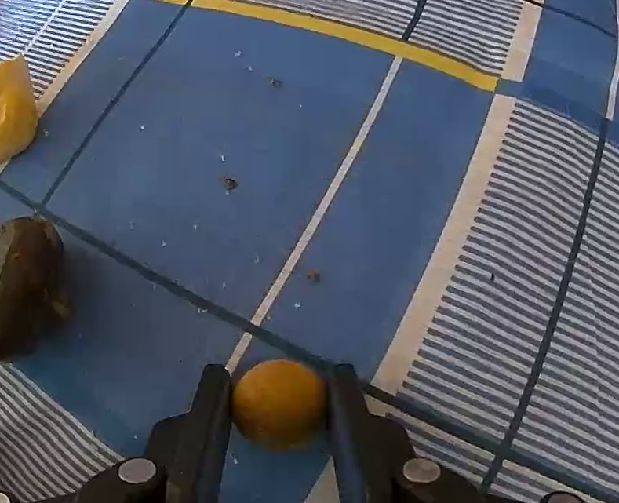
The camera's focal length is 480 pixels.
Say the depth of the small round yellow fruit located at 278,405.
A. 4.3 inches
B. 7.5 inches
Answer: A
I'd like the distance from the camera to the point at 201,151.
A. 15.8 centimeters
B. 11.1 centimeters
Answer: A
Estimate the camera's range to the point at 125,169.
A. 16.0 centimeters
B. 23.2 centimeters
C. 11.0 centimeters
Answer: A
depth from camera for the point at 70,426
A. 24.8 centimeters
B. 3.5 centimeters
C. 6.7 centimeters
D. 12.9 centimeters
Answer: D
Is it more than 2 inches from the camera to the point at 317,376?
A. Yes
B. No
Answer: A
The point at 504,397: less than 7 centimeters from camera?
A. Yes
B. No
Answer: B
